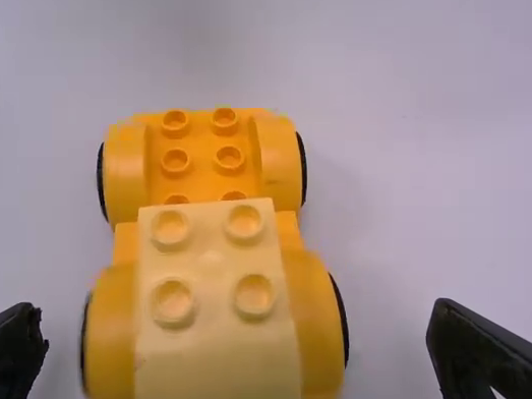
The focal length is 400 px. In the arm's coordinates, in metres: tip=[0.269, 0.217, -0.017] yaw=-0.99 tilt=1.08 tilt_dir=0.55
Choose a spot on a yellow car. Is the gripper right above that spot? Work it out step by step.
Yellow car: pixel (199, 167)
Where the gripper would land: (235, 324)
Gap right in the picture ≈ -0.010 m
Gap up in the picture ≈ 0.048 m
Picture right, in the arm's axes = (cos(yaw), sin(yaw)) = (cos(-0.99), sin(-0.99)) = (0.549, -0.836)
Picture up, in the arm's axes = (-sin(yaw), cos(yaw)) = (0.836, 0.549)
Move = gap right × picture right + gap up × picture up = -0.010 × (0.549, -0.836) + 0.048 × (0.836, 0.549) = (0.035, 0.035) m
Goal = tip + move = (0.269, 0.217) + (0.035, 0.035) = (0.304, 0.252) m
Distance to move = √(0.035² + 0.035²) = 0.049 m
Lined up (within 0.02 m)? 0.049 ≥ 0.02, so no
